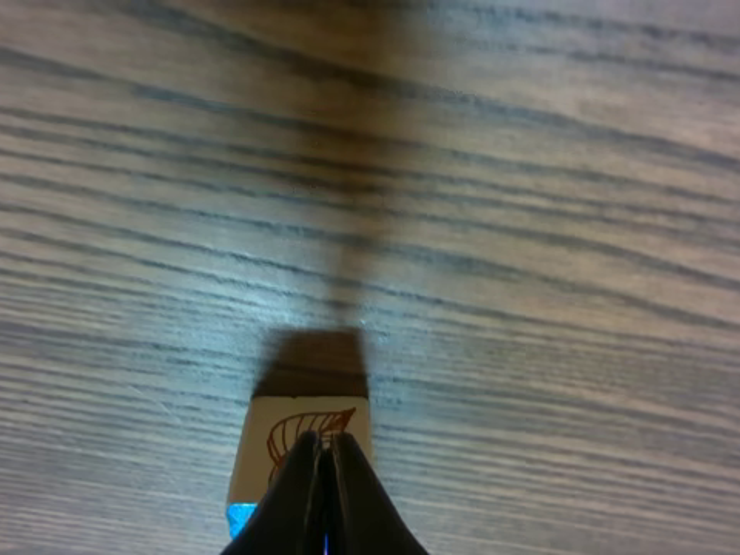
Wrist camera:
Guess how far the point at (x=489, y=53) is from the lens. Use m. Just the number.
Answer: 0.09
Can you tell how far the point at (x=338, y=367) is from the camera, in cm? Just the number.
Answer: 12
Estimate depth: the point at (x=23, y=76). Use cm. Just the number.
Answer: 8
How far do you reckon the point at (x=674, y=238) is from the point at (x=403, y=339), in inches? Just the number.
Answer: 2
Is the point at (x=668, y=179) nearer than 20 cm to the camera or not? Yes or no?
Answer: yes
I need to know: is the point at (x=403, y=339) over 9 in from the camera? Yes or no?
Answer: no
